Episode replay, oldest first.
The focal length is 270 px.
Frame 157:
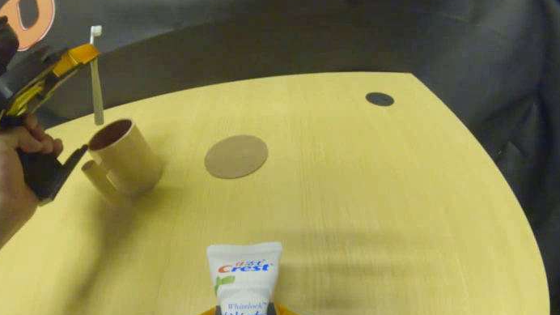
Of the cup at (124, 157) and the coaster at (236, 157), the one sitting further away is the coaster.
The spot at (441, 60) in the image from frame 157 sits 48.7 cm from the camera.
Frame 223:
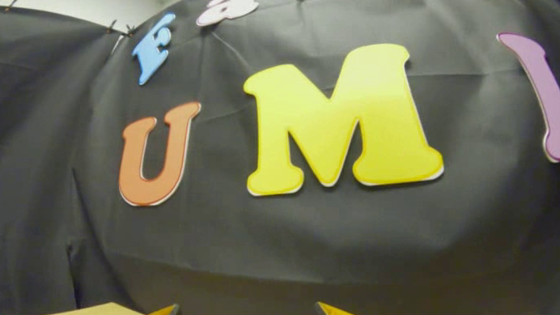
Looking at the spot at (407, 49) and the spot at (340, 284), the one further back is the spot at (407, 49).
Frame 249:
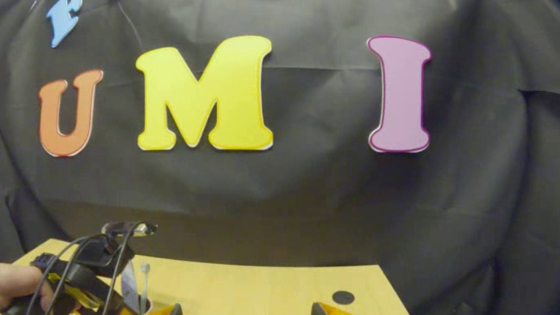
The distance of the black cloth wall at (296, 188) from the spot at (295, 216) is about 7.9 cm.
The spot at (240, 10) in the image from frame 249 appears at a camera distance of 57.1 cm.
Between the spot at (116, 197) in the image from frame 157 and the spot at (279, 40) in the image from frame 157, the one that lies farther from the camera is the spot at (279, 40) in the image from frame 157.
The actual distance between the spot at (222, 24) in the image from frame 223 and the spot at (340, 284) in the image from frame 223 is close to 82.4 cm.
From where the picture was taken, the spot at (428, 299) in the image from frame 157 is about 18.6 cm away.
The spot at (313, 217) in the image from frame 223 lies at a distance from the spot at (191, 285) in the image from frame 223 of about 28.8 cm.
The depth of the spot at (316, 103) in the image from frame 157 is 46.1 cm.
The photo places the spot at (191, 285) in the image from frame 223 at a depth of 43.0 cm.
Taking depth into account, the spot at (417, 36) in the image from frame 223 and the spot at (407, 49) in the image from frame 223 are 5.8 cm apart.
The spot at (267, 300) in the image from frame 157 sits 12.1 cm from the camera.
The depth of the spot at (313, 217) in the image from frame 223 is 40.7 cm.
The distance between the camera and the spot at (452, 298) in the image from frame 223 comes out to 27.7 cm.
